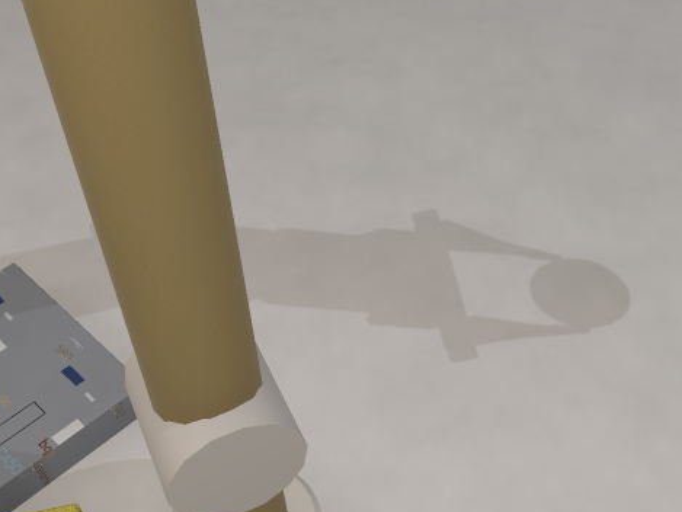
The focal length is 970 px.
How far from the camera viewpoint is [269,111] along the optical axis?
935 millimetres

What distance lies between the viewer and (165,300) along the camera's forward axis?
40.1 centimetres

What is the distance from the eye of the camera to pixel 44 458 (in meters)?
0.64

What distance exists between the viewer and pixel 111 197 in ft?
1.19

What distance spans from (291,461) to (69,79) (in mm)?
242

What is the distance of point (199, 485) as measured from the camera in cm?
47.2

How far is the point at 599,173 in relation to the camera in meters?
0.85

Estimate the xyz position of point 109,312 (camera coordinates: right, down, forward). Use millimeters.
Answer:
(-182, 44, 767)

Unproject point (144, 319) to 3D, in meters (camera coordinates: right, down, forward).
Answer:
(-0.083, 0.027, 0.414)

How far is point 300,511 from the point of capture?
1.951ft

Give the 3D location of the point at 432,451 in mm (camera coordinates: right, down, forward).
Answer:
(63, 134, 659)

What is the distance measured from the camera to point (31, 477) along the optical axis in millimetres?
643

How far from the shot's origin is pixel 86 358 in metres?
0.70
